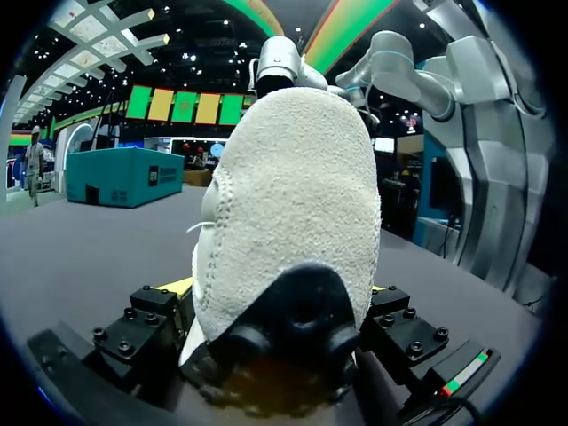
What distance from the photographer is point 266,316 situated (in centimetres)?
4.7

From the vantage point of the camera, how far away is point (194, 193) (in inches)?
26.84

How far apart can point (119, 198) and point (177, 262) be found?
31.7 centimetres

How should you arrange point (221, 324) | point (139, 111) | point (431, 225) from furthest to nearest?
point (139, 111), point (431, 225), point (221, 324)

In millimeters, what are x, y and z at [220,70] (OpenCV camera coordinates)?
(-1695, -4212, 4219)

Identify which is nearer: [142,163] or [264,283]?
[264,283]

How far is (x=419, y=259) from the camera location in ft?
0.776

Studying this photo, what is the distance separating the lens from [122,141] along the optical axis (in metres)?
3.825

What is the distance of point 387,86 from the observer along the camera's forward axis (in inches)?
13.57

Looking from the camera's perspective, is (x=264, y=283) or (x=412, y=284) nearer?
(x=264, y=283)

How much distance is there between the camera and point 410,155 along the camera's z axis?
3.330 metres

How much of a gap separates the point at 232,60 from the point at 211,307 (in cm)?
616.0

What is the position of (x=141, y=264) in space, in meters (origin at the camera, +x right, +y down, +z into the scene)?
(-0.138, 0.052, 0.149)

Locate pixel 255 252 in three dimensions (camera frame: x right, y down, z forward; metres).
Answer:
(-0.006, 0.011, 0.051)

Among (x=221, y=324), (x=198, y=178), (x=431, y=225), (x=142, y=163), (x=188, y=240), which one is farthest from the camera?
(x=198, y=178)

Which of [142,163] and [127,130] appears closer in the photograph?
[142,163]

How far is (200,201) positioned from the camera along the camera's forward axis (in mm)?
532

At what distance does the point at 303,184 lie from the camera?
0.174ft

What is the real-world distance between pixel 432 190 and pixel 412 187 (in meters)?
3.026

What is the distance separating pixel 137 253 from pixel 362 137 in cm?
23.1

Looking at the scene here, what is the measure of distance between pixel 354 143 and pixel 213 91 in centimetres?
584.1

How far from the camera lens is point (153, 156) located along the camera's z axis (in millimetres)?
400

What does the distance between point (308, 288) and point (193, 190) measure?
2.590ft
